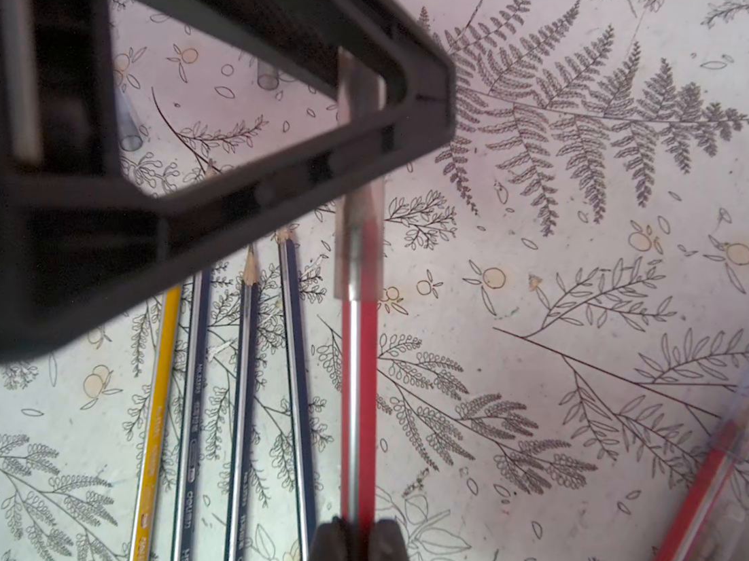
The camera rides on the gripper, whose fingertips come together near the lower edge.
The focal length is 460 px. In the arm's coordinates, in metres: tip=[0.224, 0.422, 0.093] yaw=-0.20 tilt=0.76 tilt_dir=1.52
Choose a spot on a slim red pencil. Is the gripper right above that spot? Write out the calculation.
Slim red pencil: at (359, 403)
Going straight down, the gripper lands at: (388, 504)
Gap right in the image ≈ 0.001 m
Gap up in the image ≈ 0.029 m
Image right, in the arm's axes = (cos(yaw), sin(yaw)) = (cos(-0.20), sin(-0.20)) = (0.980, -0.199)
Image up, in the arm's axes = (-sin(yaw), cos(yaw)) = (0.199, 0.980)
Move = gap right × image right + gap up × image up = 0.001 × (0.980, -0.199) + 0.029 × (0.199, 0.980) = (0.007, 0.028) m
New position = tip + move = (0.224, 0.422) + (0.007, 0.028) = (0.231, 0.450) m
Distance to move = √(0.007² + 0.028²) = 0.029 m
Lined up (within 0.02 m)? 0.029 ≥ 0.02, so no
